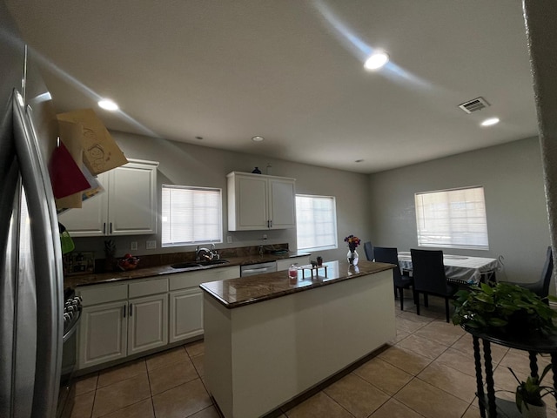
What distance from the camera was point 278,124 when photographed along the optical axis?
2.96m

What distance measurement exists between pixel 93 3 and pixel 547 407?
13.6 ft

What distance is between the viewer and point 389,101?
8.19 feet

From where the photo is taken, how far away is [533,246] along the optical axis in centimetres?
362

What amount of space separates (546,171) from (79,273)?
11.6 feet

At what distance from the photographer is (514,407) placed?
1.47 metres

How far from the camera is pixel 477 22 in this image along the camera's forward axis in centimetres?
154

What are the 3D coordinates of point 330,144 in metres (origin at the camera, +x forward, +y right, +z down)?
(3.76, 0.84, -1.05)

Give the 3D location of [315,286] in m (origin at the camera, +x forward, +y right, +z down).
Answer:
(1.92, 0.31, 0.64)

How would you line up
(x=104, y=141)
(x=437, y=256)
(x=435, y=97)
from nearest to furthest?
(x=104, y=141), (x=435, y=97), (x=437, y=256)

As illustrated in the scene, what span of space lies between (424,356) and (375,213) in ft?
12.9

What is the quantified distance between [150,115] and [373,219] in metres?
5.30

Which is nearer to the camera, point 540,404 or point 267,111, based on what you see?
point 540,404

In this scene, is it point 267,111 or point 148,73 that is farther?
point 267,111

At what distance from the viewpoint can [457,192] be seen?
454cm

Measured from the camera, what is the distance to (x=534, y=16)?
1.35 ft

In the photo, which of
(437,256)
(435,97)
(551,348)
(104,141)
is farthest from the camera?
(437,256)

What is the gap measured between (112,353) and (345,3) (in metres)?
3.53

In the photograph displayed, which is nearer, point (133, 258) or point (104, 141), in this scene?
point (104, 141)

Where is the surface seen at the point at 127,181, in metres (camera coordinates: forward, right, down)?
(2.80, -1.81, -0.33)

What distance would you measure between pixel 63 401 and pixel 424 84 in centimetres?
339

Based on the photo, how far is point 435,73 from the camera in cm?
205

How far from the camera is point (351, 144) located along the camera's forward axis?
3816 millimetres
